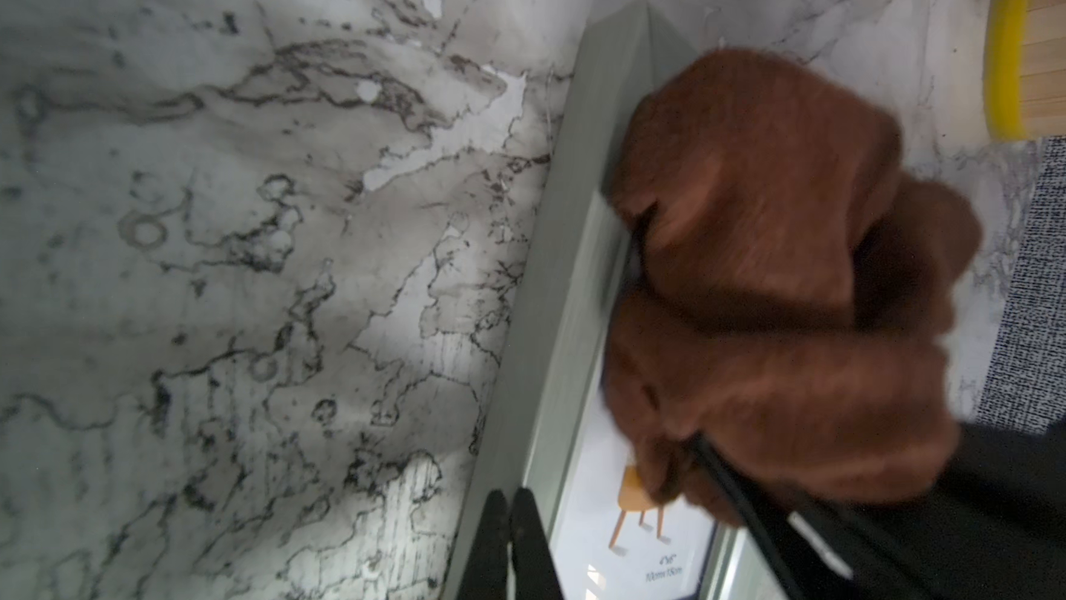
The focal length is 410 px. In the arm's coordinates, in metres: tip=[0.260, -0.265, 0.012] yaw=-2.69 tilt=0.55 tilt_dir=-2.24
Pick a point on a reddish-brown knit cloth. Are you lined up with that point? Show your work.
Reddish-brown knit cloth: at (782, 320)
Going straight down, the gripper lands at: (478, 482)
Error right in the picture ≈ 0.051 m
Error up in the picture ≈ 0.043 m
Picture right, in the arm's axes = (cos(yaw), sin(yaw)) = (cos(-2.69), sin(-2.69)) = (-0.900, -0.436)
Picture up, in the arm's axes = (-sin(yaw), cos(yaw)) = (0.436, -0.900)
Move = error right × picture right + error up × picture up = 0.051 × (-0.900, -0.436) + 0.043 × (0.436, -0.900) = (-0.027, -0.061) m
New position = tip + move = (0.260, -0.265) + (-0.027, -0.061) = (0.233, -0.326) m
Distance to move = √((-0.027)² + (-0.061)²) = 0.067 m
Lined up (within 0.02 m)? 0.067 ≥ 0.02, so no
